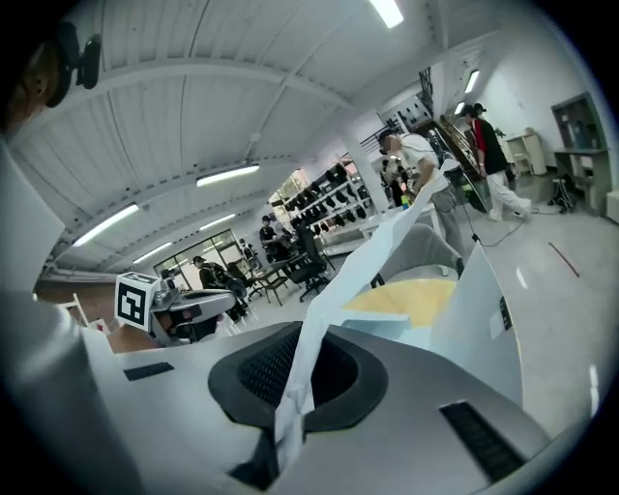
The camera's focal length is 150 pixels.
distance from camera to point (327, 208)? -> 116.8 inches.
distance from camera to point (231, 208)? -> 157.1 inches.
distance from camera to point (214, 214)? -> 144.9 inches.
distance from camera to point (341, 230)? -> 115.8 inches.
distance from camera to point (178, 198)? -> 91.6 inches.
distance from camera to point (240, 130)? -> 67.9 inches.
